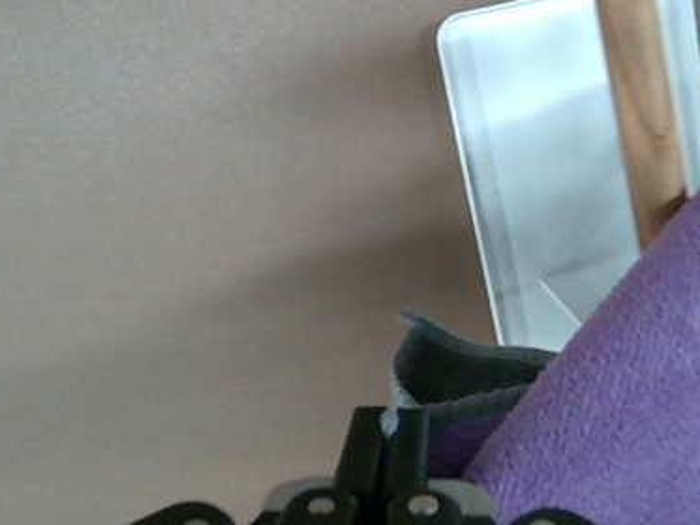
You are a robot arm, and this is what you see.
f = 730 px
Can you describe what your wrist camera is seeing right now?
I see a plain brownish surface with a soft shadow across it. On the right there is a shiny, pale container with a wooden bar across it, and in front of that is fuzzy purple fabric with a grey-green piece beside it. My dark gripper is at the bottom, right up against the fabric.

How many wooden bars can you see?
I can see one wooden bar.

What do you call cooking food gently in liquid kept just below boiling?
Simmering.

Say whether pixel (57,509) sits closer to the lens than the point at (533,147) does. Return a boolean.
false

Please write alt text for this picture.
A robot gripper at the edge of fuzzy purple fabric, with a pale, shiny container and a wooden bar behind it.

